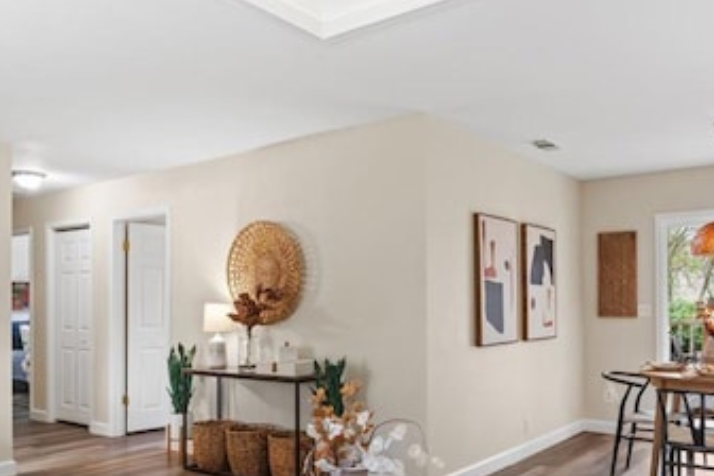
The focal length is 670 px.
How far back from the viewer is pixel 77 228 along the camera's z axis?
21.8 ft

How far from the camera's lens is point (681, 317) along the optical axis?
590cm

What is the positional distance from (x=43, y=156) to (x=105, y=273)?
1323 millimetres

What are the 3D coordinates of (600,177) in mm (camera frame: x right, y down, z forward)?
(2261, -544, 6263)

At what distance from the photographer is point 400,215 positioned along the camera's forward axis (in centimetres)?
427

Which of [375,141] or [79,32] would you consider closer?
[79,32]

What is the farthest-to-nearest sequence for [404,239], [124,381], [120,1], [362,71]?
1. [124,381]
2. [404,239]
3. [362,71]
4. [120,1]

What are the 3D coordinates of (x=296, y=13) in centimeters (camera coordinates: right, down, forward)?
(-26, -95, 301)

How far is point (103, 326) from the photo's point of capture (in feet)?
20.4

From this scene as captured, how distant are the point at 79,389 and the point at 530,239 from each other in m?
4.51

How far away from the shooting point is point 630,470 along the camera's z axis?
4.58m

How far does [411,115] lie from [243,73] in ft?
3.80

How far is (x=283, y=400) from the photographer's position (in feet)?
15.6

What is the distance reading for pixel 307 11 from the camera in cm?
306

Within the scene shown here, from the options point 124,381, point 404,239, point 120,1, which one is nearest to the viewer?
point 120,1

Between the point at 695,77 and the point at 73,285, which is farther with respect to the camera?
the point at 73,285

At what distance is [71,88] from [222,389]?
2.47 m

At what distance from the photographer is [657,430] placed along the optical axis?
13.1 ft

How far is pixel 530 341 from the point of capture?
205 inches

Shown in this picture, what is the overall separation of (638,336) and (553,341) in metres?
0.94

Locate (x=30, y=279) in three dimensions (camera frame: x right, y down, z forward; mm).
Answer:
(-3330, 442, 6879)

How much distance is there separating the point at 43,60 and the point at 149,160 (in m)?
2.14

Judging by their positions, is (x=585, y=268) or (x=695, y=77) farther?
(x=585, y=268)
